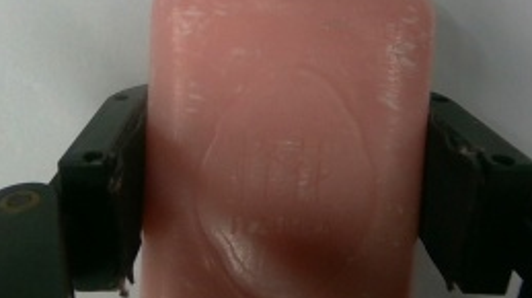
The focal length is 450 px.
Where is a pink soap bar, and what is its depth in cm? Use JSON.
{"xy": [288, 85], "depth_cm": 7.0}
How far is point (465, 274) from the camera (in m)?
0.067
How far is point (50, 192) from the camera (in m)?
0.065
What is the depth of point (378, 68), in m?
0.070
